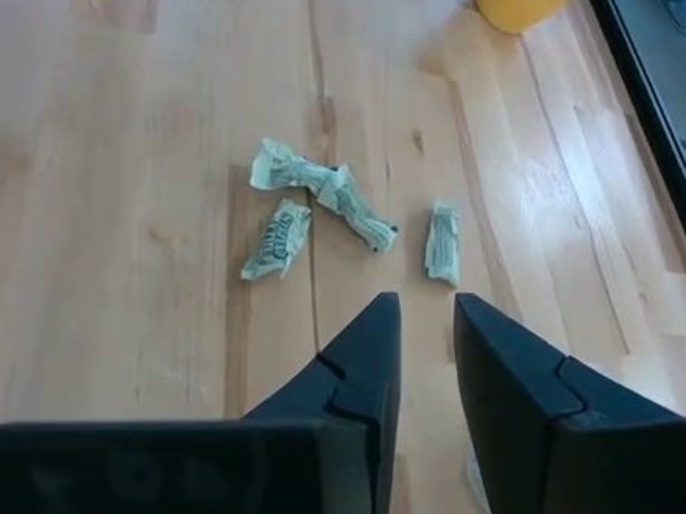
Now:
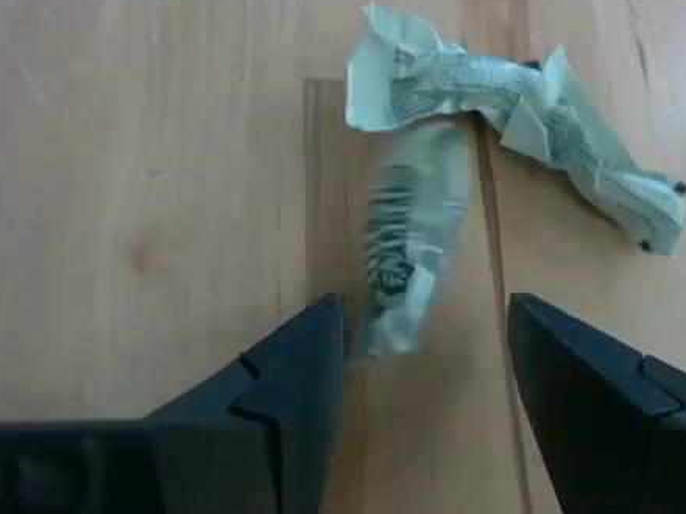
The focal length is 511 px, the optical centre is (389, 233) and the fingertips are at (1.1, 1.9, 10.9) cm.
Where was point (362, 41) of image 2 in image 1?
[260, 152]
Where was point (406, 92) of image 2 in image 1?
[276, 175]
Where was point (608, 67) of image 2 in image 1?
[370, 174]
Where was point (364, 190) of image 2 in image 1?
[255, 214]
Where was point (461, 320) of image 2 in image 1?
[295, 272]
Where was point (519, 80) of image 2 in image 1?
[326, 175]
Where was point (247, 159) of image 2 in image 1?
[202, 196]
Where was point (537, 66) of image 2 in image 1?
[335, 169]
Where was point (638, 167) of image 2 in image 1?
[375, 216]
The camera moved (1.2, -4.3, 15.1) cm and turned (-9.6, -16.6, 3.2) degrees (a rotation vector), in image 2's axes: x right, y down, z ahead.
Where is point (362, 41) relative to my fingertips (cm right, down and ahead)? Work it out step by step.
Match in image 1: (260, 152)
Lens distortion: small
With the camera's turn undone = (260, 152) rotated by (9.6, 16.6, -3.2) degrees = (402, 68)
Disparity in x = 402 - 362 = 40 px
Pixels from centre = 402 - 389 = 13 px
Depth = (focal length · move right - pixels from centre · move ahead) / disparity = (511 · 1.2 - 13 · 15.1) / 40 = (613.2 - 196.3) / 40 = 416.9 / 40 = 10.4 cm
Right of the camera = (x - centre x) · depth / focal length = (362 - 389) · 10.4 / 511 = -0.5 cm
Down from the camera = (y - centre y) · depth / focal length = (41 - 233) · 10.4 / 511 = -3.9 cm
From the fingertips = (right, down, depth) - fingertips = (-0.5, -3.9, 10.4) - (1.1, 1.9, 10.9) = (-1.6, -5.8, -0.5) cm
Would closing now pinch that exact spot? no
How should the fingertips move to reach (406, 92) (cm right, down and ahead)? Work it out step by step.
Match in image 1: (276, 175)
Lens distortion: small, but the parallax is too slight for a reliable depth
Estimated depth ≈ 11.3 cm
Right of the camera = (x - centre x) · depth / focal length = (406 - 389) · 11.3 / 511 = 0.4 cm
Down from the camera = (y - centre y) · depth / focal length = (92 - 233) · 11.3 / 511 = -3.1 cm
From the fingertips = (right, down, depth) - fingertips = (0.4, -3.1, 11.3) - (1.1, 1.9, 10.9) = (-0.7, -5.0, 0.4) cm
Would closing now pinch that exact spot? no
